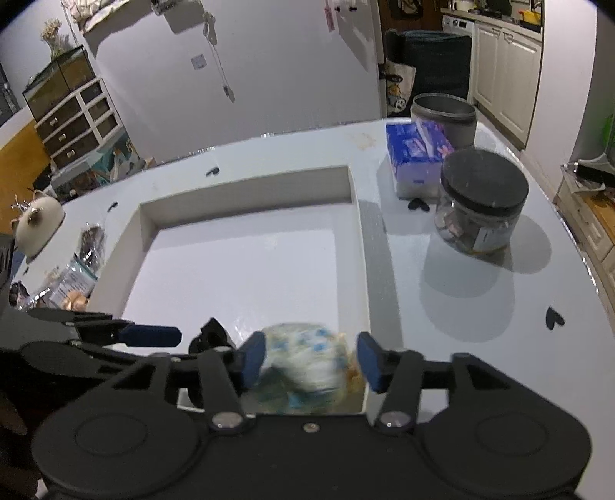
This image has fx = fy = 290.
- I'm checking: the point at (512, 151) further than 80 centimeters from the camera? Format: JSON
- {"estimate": true}
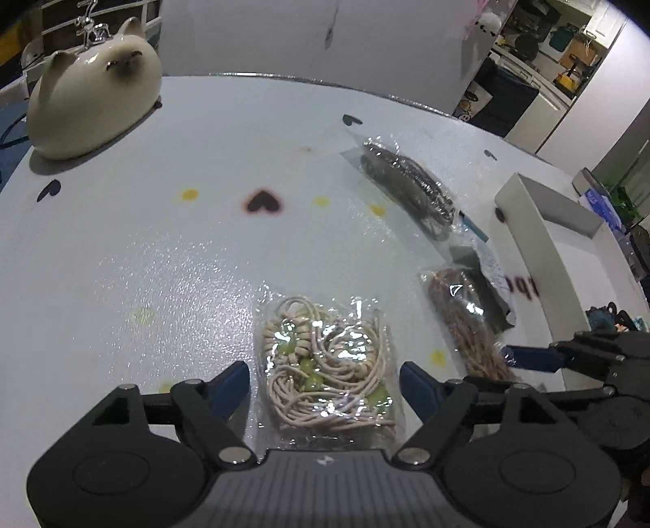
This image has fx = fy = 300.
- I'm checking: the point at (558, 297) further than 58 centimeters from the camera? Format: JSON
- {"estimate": false}
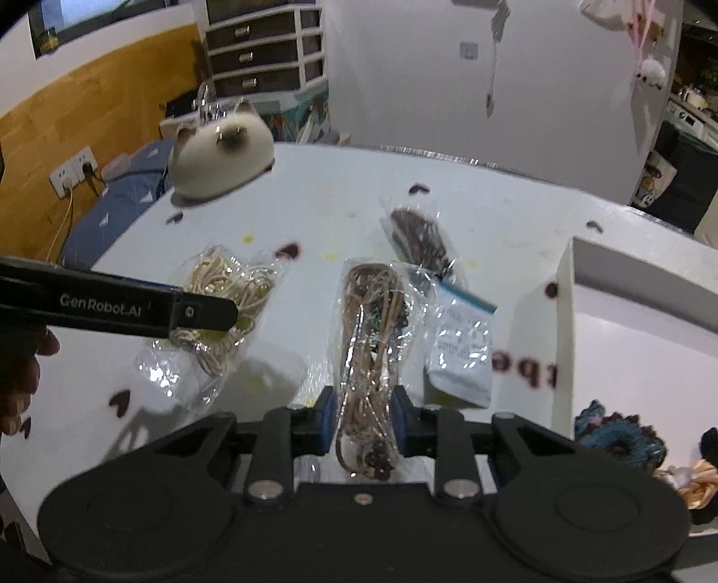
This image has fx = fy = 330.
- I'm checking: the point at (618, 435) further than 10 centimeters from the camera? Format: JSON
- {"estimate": true}
